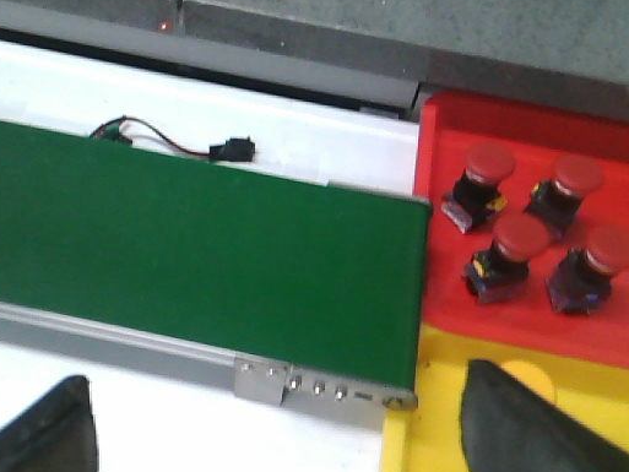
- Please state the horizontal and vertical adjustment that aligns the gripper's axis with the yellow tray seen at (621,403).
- To line the gripper up with the yellow tray seen at (621,403) in its own frame, it should move 0.244 m to the right and 0.185 m down.
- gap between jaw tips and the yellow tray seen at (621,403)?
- The yellow tray seen at (621,403) is located 0.409 m from the end effector's fingertips.
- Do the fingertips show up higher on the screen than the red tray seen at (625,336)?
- No.
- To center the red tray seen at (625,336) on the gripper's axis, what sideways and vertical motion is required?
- To center the red tray seen at (625,336) on the tool axis, the gripper moves 0.263 m to the right and 0.153 m down.
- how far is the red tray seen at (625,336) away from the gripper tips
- From the end effector fingertips to the red tray seen at (625,336) it is 0.438 m.
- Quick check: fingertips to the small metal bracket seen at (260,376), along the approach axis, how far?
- Depth-wise, along the approach, the small metal bracket seen at (260,376) lies in front of the fingers by 0.236 m.
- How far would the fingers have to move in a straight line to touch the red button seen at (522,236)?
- The gap between the jaw tips and the red button seen at (522,236) is about 0.349 m.
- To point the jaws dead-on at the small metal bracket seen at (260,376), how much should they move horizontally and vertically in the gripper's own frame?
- To center the small metal bracket seen at (260,376) on the tool axis, the gripper moves 0.012 m to the left and 0.141 m down.
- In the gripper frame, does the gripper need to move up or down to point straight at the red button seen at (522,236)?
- In the gripper frame, pointing straight at the red button seen at (522,236) requires the gripper to move down.
